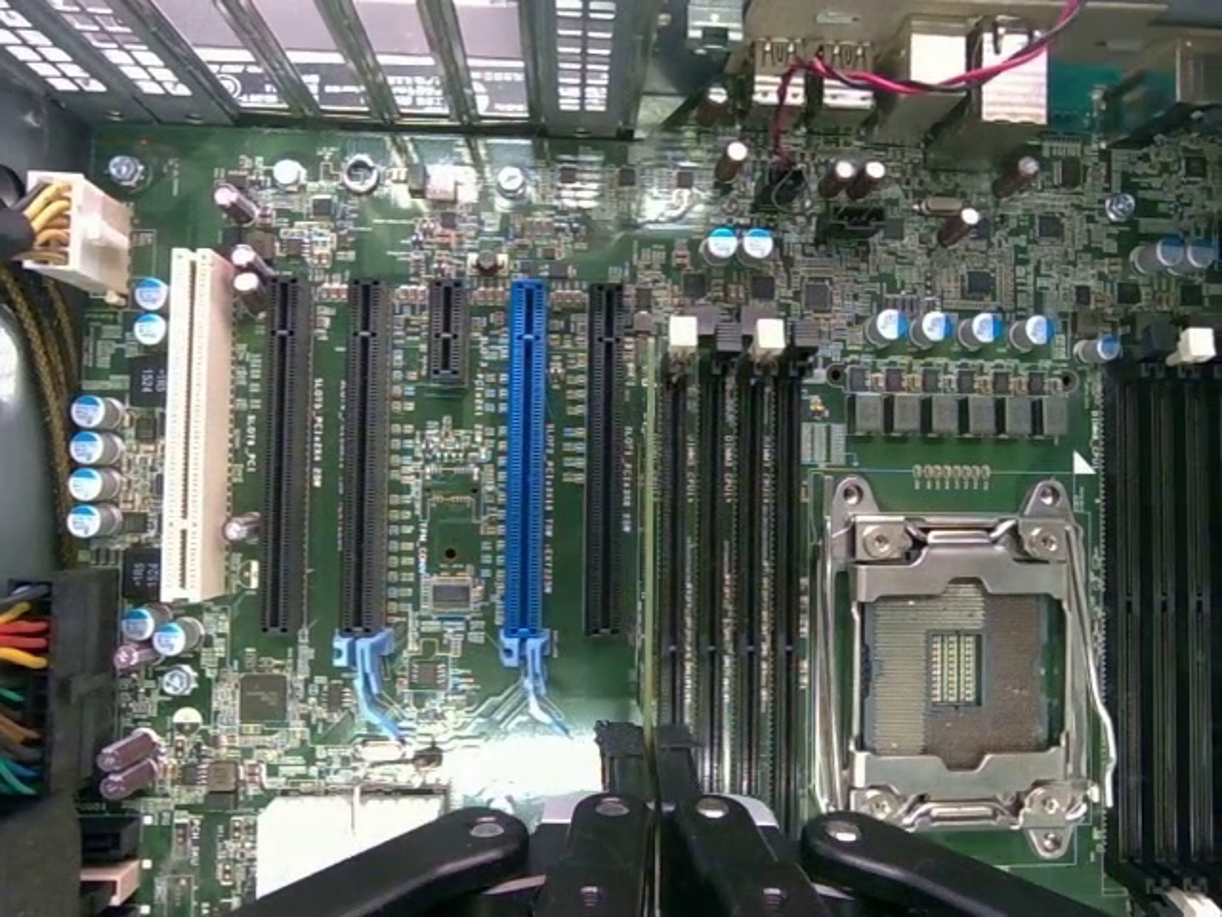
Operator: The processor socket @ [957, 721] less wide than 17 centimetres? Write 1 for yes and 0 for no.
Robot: 1
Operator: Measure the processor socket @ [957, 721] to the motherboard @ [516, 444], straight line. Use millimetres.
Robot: 140 millimetres
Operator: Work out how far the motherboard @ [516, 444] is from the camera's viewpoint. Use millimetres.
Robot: 191 millimetres
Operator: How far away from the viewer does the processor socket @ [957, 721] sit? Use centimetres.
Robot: 20.2 centimetres
